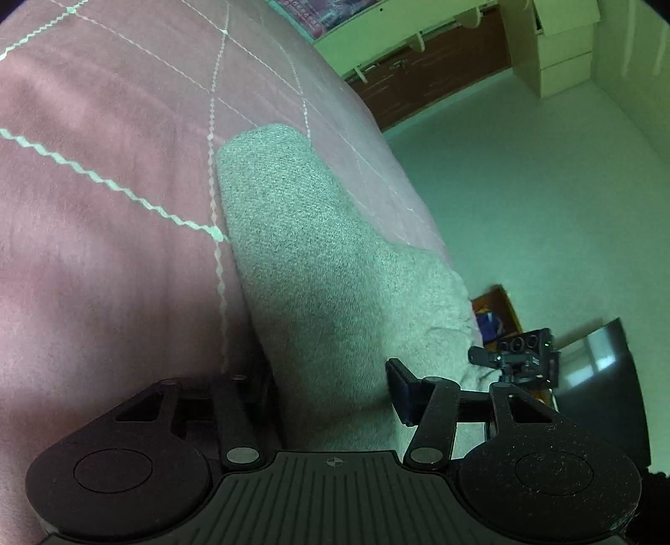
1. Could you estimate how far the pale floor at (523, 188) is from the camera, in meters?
In camera coordinates, the pale floor at (523, 188) has a depth of 2.349 m.
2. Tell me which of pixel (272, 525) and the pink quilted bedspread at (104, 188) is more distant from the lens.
Checking pixel (272, 525) against the pink quilted bedspread at (104, 188), the farther from the camera turns out to be the pink quilted bedspread at (104, 188).
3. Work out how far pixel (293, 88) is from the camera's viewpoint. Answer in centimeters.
In camera coordinates, pixel (293, 88) has a depth of 34.3 cm.
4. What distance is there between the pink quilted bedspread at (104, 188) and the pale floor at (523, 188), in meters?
The 3D distance between the pink quilted bedspread at (104, 188) and the pale floor at (523, 188) comes to 3.004 m.
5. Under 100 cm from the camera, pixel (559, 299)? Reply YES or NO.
NO.
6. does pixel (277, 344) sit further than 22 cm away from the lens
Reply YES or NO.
NO.
